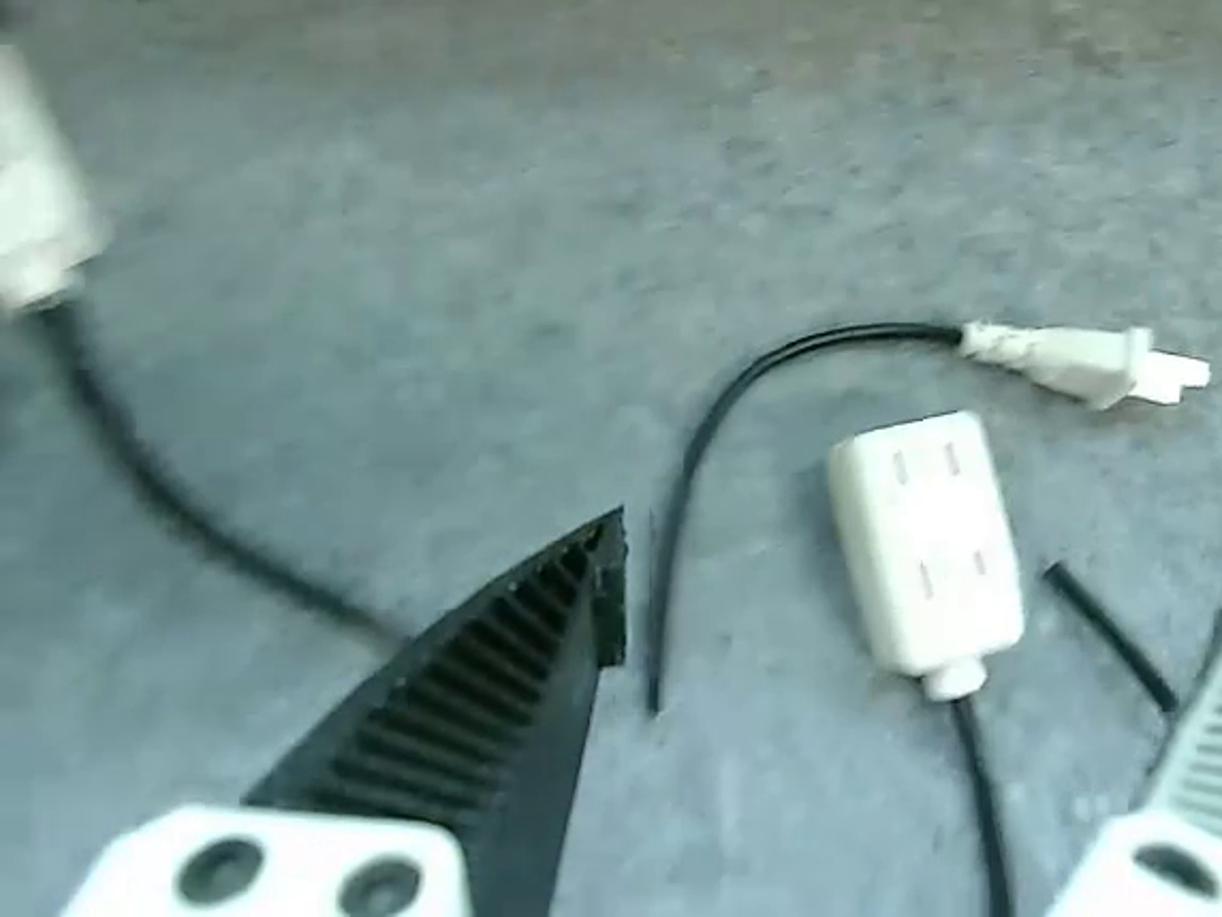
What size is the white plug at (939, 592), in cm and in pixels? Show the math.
Real size ~ 5.8 cm
Edge pixels: (898, 427), (965, 694)
Apparent size = sqrt((965 - 898)**2 + (694 - 427)**2) = 275 px
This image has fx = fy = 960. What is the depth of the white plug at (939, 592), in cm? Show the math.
Depth = focal length * real size / apparent size = 960 * 5.8 / 275 = 20.2 cm
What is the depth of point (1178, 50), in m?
0.272
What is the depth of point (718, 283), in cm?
23.1
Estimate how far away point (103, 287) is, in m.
0.206
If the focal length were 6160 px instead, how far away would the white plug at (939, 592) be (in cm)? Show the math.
Depth = focal length * real size / apparent size = 6160 * 5.8 / 275 = 129.9 cm
